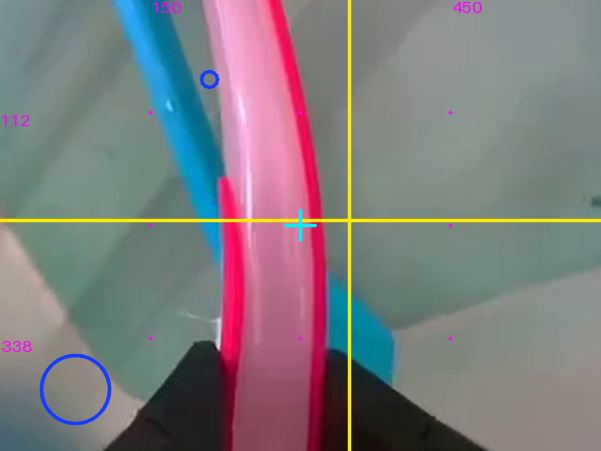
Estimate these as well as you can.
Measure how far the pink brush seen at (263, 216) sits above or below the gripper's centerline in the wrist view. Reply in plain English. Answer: The gripper's vertical error to the pink brush seen at (263, 216), expressed in its own frame, is 1.2 inches up.
